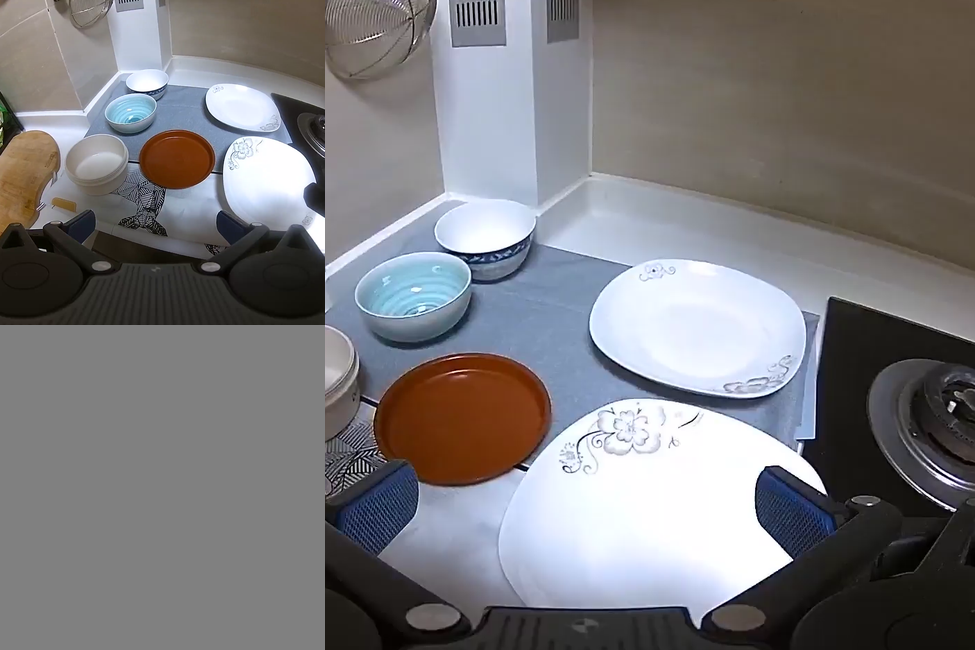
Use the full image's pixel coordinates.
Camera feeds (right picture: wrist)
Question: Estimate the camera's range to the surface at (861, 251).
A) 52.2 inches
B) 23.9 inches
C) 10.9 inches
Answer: B

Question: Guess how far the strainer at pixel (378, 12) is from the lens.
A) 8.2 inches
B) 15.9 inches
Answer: B

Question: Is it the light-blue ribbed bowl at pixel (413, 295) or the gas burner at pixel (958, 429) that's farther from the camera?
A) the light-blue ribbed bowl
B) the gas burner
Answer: A

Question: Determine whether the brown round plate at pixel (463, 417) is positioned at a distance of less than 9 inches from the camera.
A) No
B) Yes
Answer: A

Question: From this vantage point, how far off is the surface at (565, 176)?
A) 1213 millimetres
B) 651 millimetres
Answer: B

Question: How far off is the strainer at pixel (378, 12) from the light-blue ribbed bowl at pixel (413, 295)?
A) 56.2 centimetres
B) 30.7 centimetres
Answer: B

